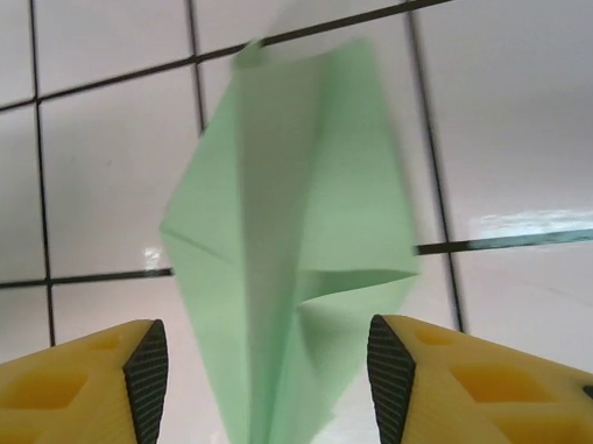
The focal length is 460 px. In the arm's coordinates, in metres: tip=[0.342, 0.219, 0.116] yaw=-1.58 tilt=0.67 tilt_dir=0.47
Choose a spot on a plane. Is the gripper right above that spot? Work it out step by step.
Plane: at (291, 213)
Where the gripper would land: (355, 281)
Gap right in the image ≈ -0.026 m
Gap up in the image ≈ 0.029 m
Image right, in the arm's axes = (cos(yaw), sin(yaw)) = (cos(-1.58), sin(-1.58)) = (-0.009, -1.000)
Image up, in the arm's axes = (-sin(yaw), cos(yaw)) = (1.000, -0.009)
Move = gap right × image right + gap up × image up = -0.026 × (-0.009, -1.000) + 0.029 × (1.000, -0.009) = (0.029, 0.026) m
New position = tip + move = (0.342, 0.219) + (0.029, 0.026) = (0.371, 0.245) m
Distance to move = √(0.029² + 0.026²) = 0.039 m
Lined up (within 0.02 m)? 0.039 ≥ 0.02, so no
